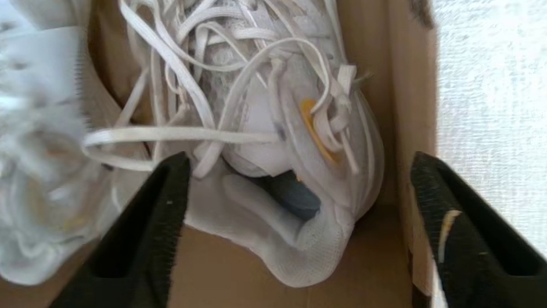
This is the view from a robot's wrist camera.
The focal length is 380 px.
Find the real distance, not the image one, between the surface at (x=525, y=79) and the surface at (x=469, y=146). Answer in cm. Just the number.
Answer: 5.2
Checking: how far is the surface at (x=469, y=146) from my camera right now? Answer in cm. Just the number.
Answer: 25.8
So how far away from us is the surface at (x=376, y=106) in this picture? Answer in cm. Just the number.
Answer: 25.3
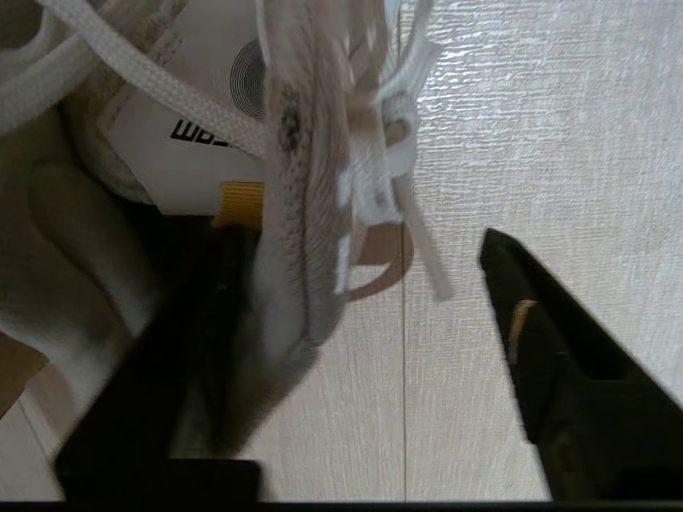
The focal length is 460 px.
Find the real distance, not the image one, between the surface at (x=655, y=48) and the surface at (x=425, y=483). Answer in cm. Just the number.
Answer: 24.0
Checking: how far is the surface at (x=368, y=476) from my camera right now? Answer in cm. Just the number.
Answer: 26.3
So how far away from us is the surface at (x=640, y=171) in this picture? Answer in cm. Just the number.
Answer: 18.9
